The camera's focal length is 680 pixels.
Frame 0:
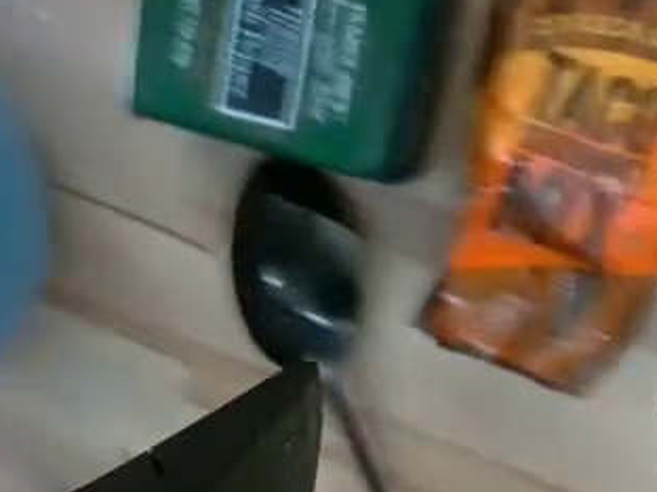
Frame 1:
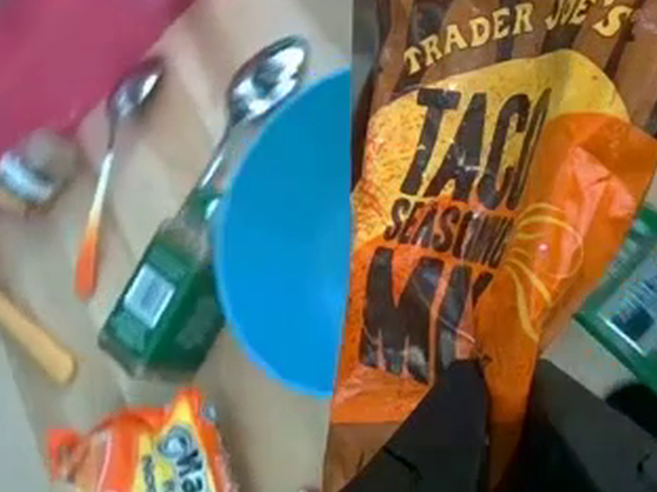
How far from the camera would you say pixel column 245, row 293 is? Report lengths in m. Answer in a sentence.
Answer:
The depth is 0.329 meters.
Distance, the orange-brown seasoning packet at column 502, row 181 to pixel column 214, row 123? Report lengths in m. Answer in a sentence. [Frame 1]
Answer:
That's roughly 0.374 meters.
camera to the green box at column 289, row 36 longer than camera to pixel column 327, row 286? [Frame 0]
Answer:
No.
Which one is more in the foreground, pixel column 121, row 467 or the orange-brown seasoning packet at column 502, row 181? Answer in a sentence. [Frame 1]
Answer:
The orange-brown seasoning packet at column 502, row 181 is in front.
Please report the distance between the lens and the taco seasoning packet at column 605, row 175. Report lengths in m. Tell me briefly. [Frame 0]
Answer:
Close to 0.169 meters.
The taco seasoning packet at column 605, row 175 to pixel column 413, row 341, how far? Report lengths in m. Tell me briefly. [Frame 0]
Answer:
About 0.083 meters, straight-line.
